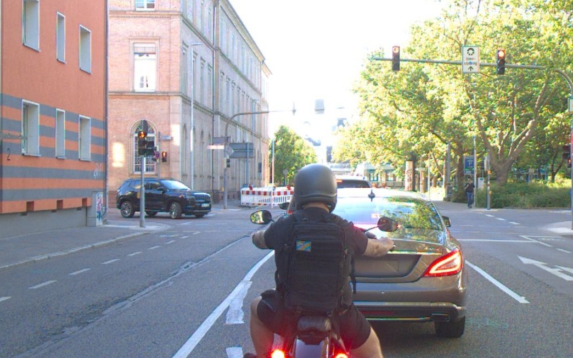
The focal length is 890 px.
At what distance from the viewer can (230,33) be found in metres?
68.1

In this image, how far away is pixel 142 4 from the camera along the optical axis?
191 ft

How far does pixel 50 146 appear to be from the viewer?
85.3ft

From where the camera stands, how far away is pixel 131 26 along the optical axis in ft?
161

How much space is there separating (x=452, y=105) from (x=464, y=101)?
280 centimetres

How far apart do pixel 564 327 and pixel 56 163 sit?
19.7 metres

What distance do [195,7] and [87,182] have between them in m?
26.7

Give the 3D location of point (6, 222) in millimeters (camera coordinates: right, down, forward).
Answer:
(-7070, 1053, 23142)

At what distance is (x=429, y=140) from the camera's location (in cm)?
7377

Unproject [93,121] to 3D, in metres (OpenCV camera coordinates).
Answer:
(-6.41, -1.84, 30.23)

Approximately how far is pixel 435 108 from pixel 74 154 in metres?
45.1

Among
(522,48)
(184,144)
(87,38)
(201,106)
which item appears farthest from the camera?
(201,106)

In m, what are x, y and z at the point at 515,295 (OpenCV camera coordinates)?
(3.14, 1.53, 11.99)

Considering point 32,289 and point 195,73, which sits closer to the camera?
point 32,289

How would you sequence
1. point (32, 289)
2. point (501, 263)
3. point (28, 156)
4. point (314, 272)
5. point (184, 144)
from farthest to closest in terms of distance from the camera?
1. point (184, 144)
2. point (28, 156)
3. point (501, 263)
4. point (32, 289)
5. point (314, 272)

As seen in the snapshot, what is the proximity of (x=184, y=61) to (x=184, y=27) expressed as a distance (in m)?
1.95

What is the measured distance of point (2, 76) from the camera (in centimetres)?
2253

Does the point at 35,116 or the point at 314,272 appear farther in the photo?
the point at 35,116

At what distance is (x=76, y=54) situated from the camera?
1120 inches

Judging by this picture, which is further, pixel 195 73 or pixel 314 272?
pixel 195 73

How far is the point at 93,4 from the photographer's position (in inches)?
1190

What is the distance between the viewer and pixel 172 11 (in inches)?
1921

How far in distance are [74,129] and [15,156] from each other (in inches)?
200
